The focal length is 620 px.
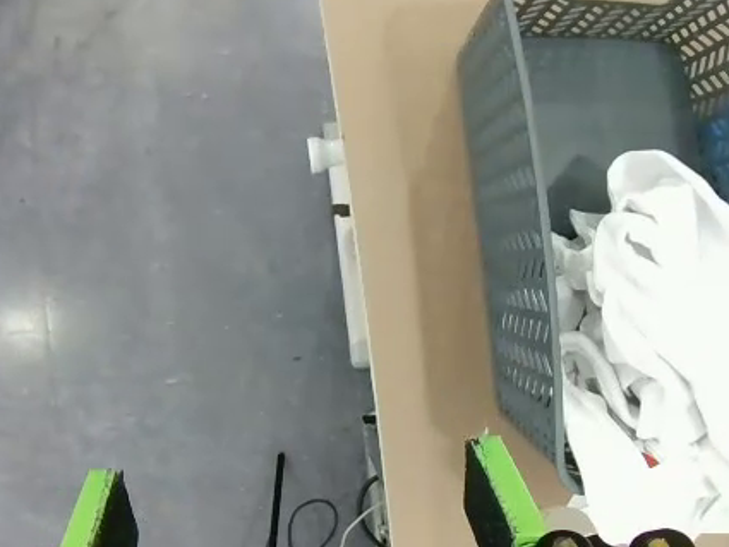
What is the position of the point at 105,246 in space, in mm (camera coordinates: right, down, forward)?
(-550, -60, 1244)

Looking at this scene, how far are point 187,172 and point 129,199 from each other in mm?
139

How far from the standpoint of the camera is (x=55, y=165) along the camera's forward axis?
48.29 inches

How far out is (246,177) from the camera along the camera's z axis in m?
1.278

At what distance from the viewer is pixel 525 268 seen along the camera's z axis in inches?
13.86

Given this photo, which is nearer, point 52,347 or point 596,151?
point 596,151

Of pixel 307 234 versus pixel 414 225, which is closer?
pixel 414 225

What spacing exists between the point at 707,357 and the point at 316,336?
1.046 metres

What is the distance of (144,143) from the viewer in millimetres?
1250

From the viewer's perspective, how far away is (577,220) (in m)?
0.414

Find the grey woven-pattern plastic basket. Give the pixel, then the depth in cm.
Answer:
(503, 208), 37.8 cm

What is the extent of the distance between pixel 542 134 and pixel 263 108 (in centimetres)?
94.4

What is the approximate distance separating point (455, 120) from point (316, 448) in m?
1.012

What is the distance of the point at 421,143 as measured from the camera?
0.432m

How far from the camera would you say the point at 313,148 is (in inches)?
50.01

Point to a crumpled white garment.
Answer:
(680, 347)

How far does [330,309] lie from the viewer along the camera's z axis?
130.5 centimetres

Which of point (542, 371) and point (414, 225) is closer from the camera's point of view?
point (542, 371)

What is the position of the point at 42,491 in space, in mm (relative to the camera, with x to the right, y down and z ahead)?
(-732, 504, 1230)
